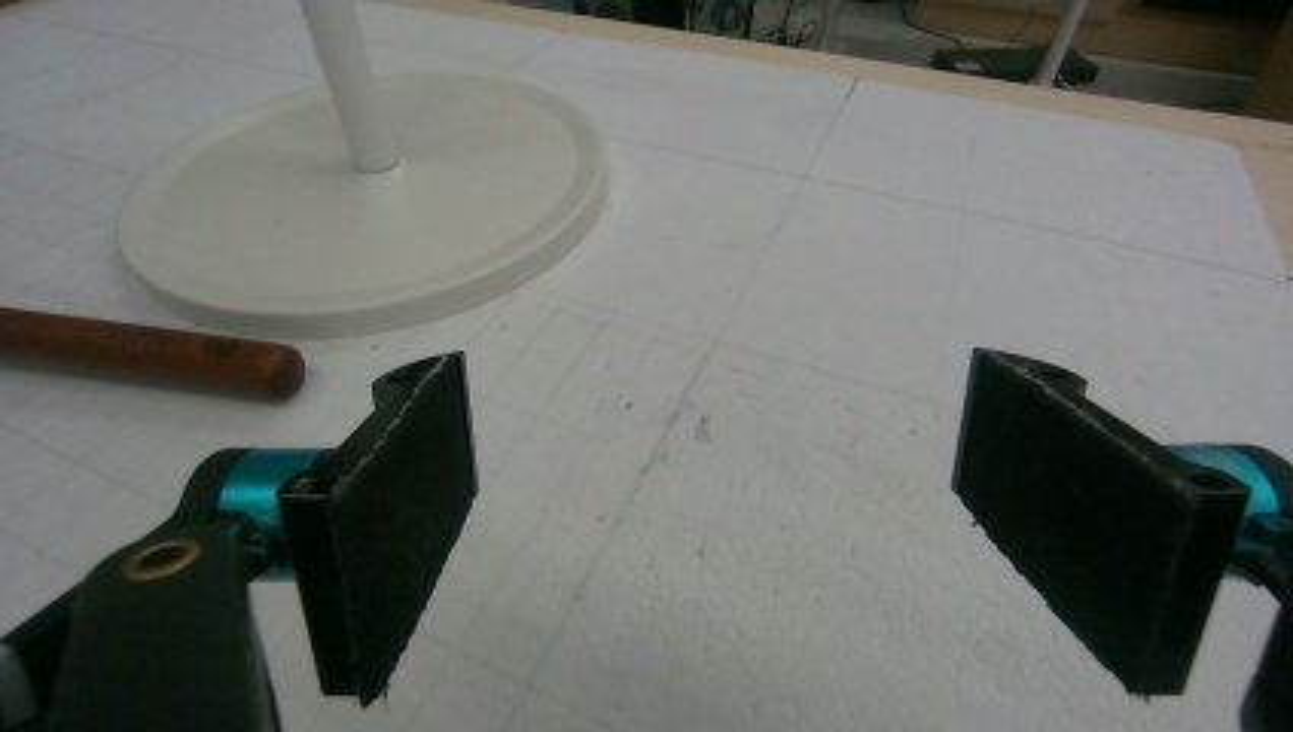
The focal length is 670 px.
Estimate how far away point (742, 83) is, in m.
0.393
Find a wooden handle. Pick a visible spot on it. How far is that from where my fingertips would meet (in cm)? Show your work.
Where the fingertips would meet: at (698, 403), depth ≈ 11.2 cm
Wooden handle: at (190, 358), depth ≈ 20.5 cm
Forward = object depth - fingertip depth = 20.5 - 11.2 = 9.3 cm
Right of the fingertips ≈ -15.1 cm
Down from the fingertips ≈ -0.9 cm
Total distance = √(forward² + right² + down²) = √(9.3² + (-15.1)² + (-0.9)²) = 17.8 cm
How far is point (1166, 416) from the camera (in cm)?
21.0
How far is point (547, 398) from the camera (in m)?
0.215
